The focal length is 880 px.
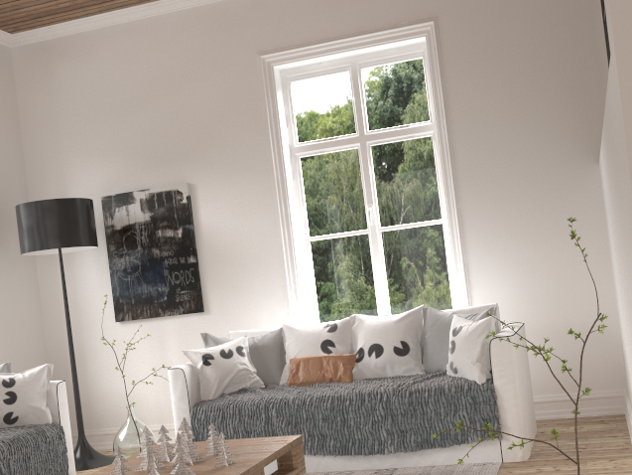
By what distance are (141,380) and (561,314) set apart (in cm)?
295

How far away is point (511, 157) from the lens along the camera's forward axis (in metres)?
5.54

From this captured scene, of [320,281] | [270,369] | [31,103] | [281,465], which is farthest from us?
[31,103]

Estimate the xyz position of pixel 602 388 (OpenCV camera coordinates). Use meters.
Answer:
(1.76, 0.92, 5.35)

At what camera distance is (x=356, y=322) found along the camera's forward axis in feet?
17.1

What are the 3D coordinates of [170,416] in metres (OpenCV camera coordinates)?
(-1.04, 1.27, 6.22)

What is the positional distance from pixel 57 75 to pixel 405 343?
3375mm

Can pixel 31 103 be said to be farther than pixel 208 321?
Yes

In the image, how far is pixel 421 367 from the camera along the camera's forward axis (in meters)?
4.93

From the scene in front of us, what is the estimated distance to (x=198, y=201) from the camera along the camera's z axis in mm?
6175

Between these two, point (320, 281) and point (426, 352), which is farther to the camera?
point (320, 281)

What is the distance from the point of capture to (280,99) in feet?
20.0

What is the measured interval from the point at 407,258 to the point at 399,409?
1.61 meters

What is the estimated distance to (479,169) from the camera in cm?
560

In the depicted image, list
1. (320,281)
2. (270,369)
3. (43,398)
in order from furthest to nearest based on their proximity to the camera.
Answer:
1. (320,281)
2. (270,369)
3. (43,398)

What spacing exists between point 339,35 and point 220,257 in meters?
1.70

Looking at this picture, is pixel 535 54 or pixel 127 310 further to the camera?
pixel 127 310

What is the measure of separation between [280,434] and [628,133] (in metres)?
3.02

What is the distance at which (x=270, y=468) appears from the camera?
15.6 feet

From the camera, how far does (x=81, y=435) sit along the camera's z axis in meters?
5.84

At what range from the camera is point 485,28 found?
5.60 m

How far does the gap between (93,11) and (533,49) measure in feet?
9.96

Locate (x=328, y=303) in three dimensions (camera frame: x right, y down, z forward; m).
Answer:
(0.09, 0.46, 6.10)
